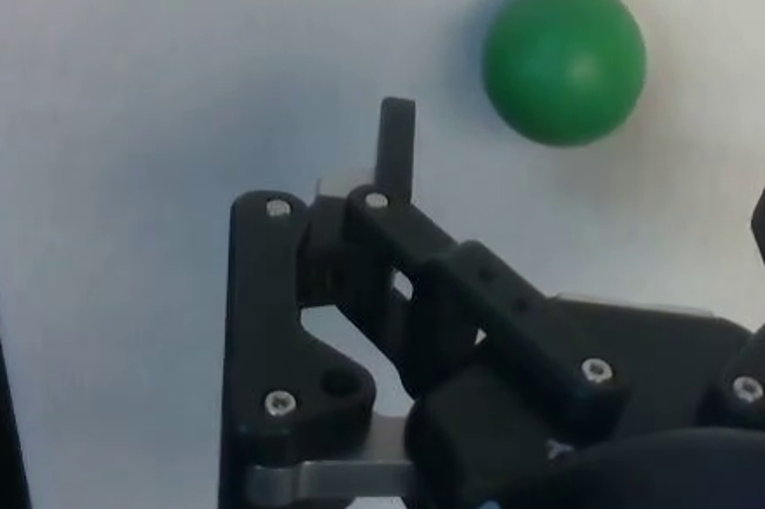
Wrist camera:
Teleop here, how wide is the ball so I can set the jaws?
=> Best guess: 44 millimeters.
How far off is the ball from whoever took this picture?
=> Close to 261 millimeters.
